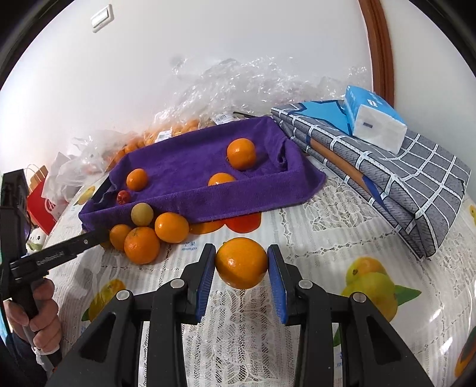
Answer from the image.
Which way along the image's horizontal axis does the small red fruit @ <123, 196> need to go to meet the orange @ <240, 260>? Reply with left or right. right
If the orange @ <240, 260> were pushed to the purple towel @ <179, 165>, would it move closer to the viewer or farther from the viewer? farther
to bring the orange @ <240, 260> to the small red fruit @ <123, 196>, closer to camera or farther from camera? farther
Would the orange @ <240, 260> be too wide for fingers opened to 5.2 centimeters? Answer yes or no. No
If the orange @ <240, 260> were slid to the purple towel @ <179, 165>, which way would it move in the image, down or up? up
